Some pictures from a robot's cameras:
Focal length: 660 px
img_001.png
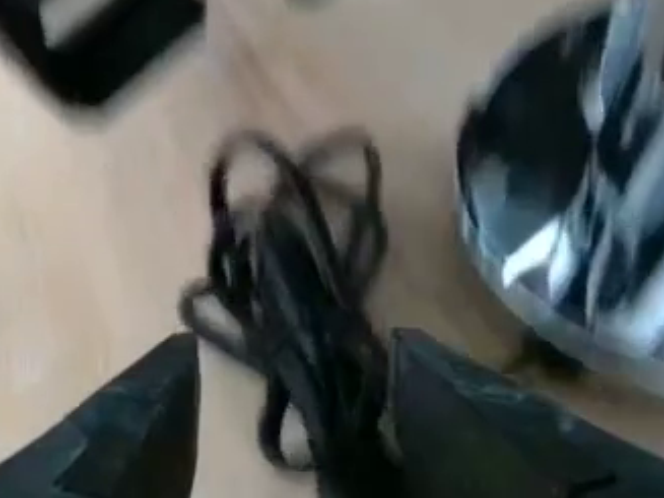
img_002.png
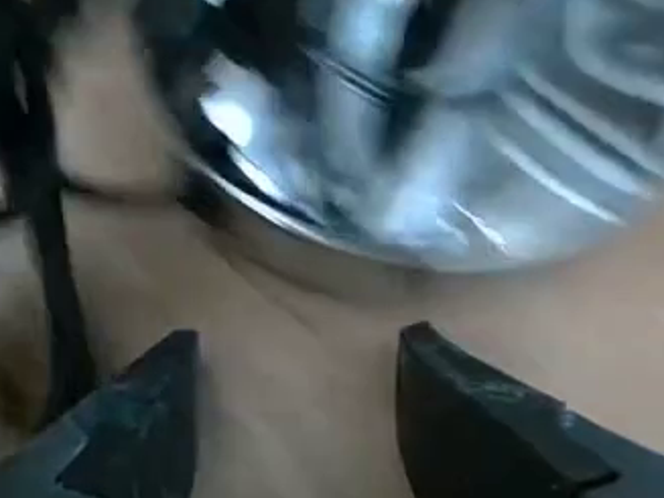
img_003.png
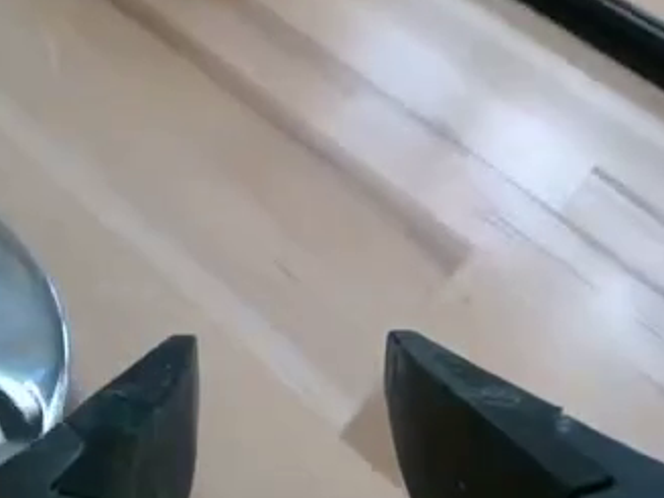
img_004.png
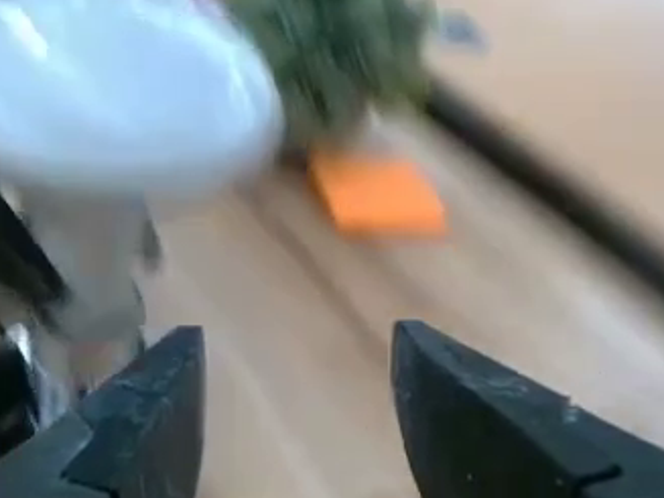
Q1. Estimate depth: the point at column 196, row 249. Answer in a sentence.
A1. The image puts the point at column 196, row 249 at a depth of 388 mm.

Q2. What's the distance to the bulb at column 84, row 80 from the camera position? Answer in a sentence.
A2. From the lens, the bulb at column 84, row 80 is about 153 mm away.

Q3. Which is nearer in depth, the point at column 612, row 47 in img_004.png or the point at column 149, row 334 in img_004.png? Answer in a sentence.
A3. Of the point at column 612, row 47 in img_004.png and the point at column 149, row 334 in img_004.png, the shallower in depth is the point at column 149, row 334 in img_004.png.

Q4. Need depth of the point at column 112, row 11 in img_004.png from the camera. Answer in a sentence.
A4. Relative to the camera, the point at column 112, row 11 in img_004.png sits at a depth of 172 mm.

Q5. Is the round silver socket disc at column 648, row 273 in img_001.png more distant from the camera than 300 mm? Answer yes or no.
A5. no

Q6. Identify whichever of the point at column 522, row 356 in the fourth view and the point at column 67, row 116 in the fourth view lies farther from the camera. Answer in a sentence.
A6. Of the two, the point at column 522, row 356 in the fourth view and the point at column 67, row 116 in the fourth view, the farther is the point at column 522, row 356 in the fourth view.

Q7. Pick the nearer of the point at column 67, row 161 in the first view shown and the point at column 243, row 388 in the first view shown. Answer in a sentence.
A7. The point at column 67, row 161 in the first view shown and the point at column 243, row 388 in the first view shown differ in depth, and the closer of them is the point at column 243, row 388 in the first view shown.

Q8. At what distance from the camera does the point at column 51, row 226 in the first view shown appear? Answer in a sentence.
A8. The point at column 51, row 226 in the first view shown sits 208 mm from the camera.

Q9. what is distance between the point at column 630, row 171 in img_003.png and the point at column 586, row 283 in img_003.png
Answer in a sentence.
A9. The point at column 630, row 171 in img_003.png and the point at column 586, row 283 in img_003.png are 79 mm apart.

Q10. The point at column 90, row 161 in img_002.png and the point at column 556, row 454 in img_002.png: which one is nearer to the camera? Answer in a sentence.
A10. Measured from the camera, the closer of the point at column 90, row 161 in img_002.png and the point at column 556, row 454 in img_002.png is the point at column 556, row 454 in img_002.png.

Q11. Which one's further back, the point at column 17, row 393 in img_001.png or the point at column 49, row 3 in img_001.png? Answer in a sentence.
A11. Looking at the point at column 17, row 393 in img_001.png and the point at column 49, row 3 in img_001.png, the one further back is the point at column 17, row 393 in img_001.png.

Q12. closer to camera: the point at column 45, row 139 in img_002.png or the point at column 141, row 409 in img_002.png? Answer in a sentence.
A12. Of the two, the point at column 45, row 139 in img_002.png and the point at column 141, row 409 in img_002.png, the one nearest the camera is the point at column 141, row 409 in img_002.png.

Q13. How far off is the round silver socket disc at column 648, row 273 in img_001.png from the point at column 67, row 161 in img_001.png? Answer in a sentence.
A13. Between the point at column 67, row 161 in img_001.png and the round silver socket disc at column 648, row 273 in img_001.png, the distance is 177 mm.

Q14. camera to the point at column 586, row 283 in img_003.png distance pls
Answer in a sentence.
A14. The image puts the point at column 586, row 283 in img_003.png at a depth of 230 mm.

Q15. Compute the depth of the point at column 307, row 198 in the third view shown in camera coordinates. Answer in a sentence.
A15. The point at column 307, row 198 in the third view shown sits 211 mm from the camera.

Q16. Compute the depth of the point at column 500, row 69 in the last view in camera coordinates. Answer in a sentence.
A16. The point at column 500, row 69 in the last view sits 724 mm from the camera.

